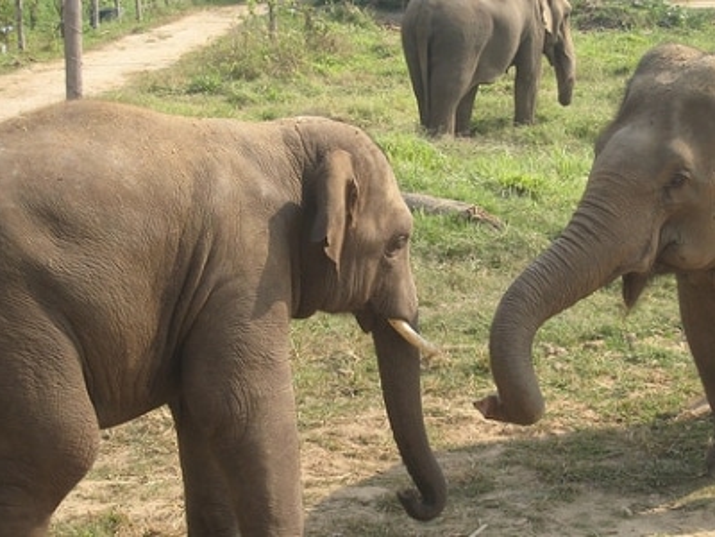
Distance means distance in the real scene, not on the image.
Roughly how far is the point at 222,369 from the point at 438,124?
32.7 ft

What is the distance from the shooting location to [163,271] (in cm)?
486

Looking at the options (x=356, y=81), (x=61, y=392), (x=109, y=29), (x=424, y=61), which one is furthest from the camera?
(x=109, y=29)

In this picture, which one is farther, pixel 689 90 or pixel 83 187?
pixel 689 90

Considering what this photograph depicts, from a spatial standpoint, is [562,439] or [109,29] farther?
[109,29]

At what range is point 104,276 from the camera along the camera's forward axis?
462 centimetres

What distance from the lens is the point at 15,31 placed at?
24.0 metres

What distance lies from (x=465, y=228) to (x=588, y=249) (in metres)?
4.59

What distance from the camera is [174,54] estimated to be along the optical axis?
896 inches

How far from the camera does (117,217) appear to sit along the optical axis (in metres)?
4.67

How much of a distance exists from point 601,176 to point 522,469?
1.55m

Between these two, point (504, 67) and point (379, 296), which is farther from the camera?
point (504, 67)

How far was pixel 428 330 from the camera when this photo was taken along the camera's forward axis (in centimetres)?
858

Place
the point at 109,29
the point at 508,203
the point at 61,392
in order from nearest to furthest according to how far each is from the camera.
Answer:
1. the point at 61,392
2. the point at 508,203
3. the point at 109,29

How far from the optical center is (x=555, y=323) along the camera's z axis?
8583 millimetres

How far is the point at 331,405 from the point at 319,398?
133 mm

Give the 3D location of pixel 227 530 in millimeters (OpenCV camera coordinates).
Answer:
(-460, 931, 5568)

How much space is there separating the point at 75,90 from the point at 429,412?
5.82 m

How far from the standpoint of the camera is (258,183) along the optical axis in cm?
514

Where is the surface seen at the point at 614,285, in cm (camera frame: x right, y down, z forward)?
(154, 10, 939)

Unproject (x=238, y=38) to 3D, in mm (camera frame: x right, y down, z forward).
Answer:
(-1530, -2958, 20172)

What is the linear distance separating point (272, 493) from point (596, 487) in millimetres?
2000

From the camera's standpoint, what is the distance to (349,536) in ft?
19.6
